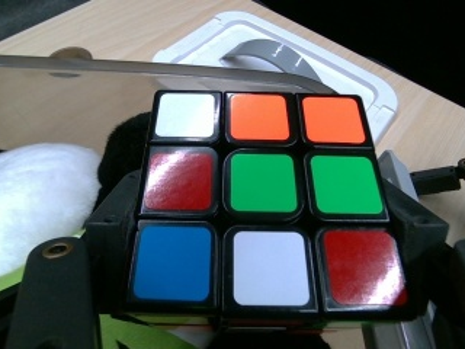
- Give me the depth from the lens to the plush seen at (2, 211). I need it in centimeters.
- 12.4 centimeters
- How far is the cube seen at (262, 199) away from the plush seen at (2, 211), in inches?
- 4.2 inches
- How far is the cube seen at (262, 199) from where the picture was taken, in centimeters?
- 7.8 centimeters
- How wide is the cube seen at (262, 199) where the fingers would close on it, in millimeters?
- 17 millimeters
